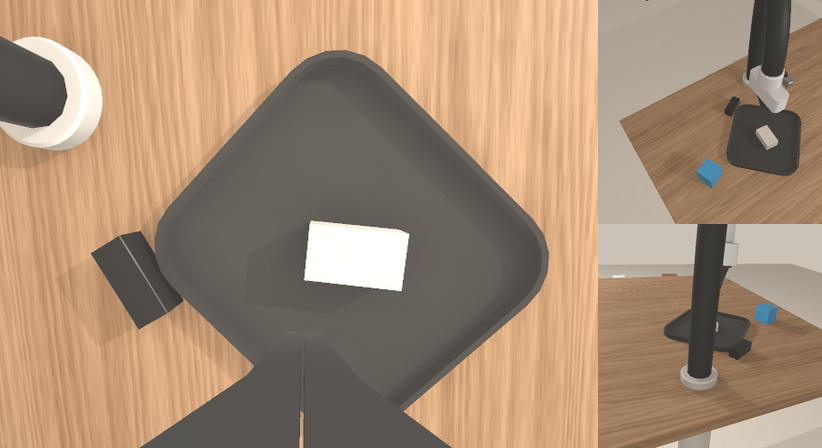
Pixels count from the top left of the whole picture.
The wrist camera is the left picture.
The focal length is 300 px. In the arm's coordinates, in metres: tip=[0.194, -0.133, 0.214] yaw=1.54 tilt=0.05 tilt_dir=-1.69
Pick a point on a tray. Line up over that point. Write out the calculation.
Tray: pixel (358, 175)
Where the gripper would land: (311, 267)
Offset right in the image ≈ 0.038 m
Offset up in the image ≈ 0.073 m
Image right, in the arm's axes = (cos(yaw), sin(yaw)) = (cos(1.54), sin(1.54)) = (0.031, 1.000)
Image up, in the arm's axes = (-sin(yaw), cos(yaw)) = (-1.000, 0.031)
Move = offset right × image right + offset up × image up = 0.038 × (0.031, 1.000) + 0.073 × (-1.000, 0.031) = (-0.072, 0.040) m
Goal = tip + move = (0.194, -0.133) + (-0.072, 0.040) = (0.122, -0.093) m
Length of the move = √((-0.072)² + 0.040²) = 0.082 m
Lined up to begin with (within 0.02 m)? 0.082 ≥ 0.02, so no
